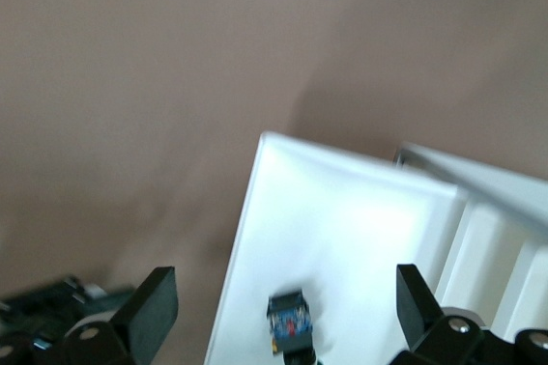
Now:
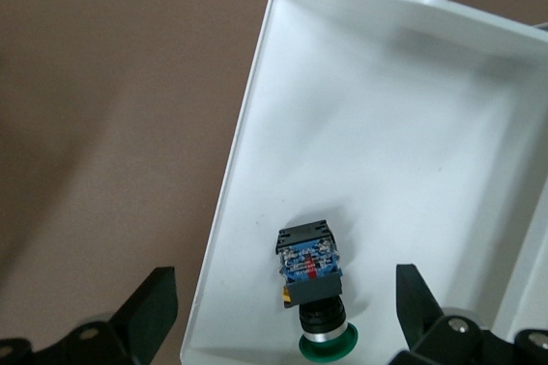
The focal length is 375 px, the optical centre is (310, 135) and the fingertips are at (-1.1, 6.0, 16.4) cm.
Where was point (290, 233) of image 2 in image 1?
[276, 301]
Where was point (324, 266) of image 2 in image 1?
[300, 327]
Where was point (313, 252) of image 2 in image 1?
[292, 318]
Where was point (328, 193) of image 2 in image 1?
[303, 270]
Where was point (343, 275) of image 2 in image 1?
[314, 329]
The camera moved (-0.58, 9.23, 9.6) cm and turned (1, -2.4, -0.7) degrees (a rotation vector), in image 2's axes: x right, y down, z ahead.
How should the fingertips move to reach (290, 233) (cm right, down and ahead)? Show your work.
In image 1: (276, 301)
Lens distortion: small
Without the rotation = (276, 301) rotated by (-1, 2.4, 0.7) degrees = (290, 308)
Disparity in y = 308 − 233 = 75 px
Pixels from centre = 308 − 135 = 173 px
Depth = (focal length × move down − pixels from centre × move ahead) / disparity = (375 × 9.23 − 173 × 9.6) / 75 = (3461.25 − 1660.8) / 75 = 1800.45 / 75 = 24.0 cm
Right of the camera = (x − centre x) × depth / focal length = (290 − 310) × 24.0 / 375 = -1.3 cm
Down from the camera = (y − centre y) × depth / focal length = (233 − 135) × 24.0 / 375 = 6.3 cm
Offset = (right, down, depth) − fingertips = (-1.3, 6.3, 24.0) − (-1.1, 6.0, 16.4) = (-0.2, 0.3, 7.6) cm
Between the fingers? no
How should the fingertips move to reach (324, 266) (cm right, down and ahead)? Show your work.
In image 1: (300, 327)
Lens distortion: small
Without the rotation = (300, 327) rotated by (-1, 2.4, 0.7) degrees = (313, 335)
Disparity in y = 335 − 266 = 69 px
Pixels from centre = 335 − 135 = 200 px
Depth = (focal length × move down − pixels from centre × move ahead) / disparity = (375 × 9.23 − 200 × 9.6) / 69 = (3461.25 − 1920) / 69 = 1541.25 / 69 = 22.3 cm
Right of the camera = (x − centre x) × depth / focal length = (324 − 310) × 22.3 / 375 = 0.8 cm
Down from the camera = (y − centre y) × depth / focal length = (266 − 135) × 22.3 / 375 = 7.8 cm
Offset = (right, down, depth) − fingertips = (0.8, 7.8, 22.3) − (-1.1, 6.0, 16.4) = (1.9, 1.8, 5.9) cm
Between the fingers? no
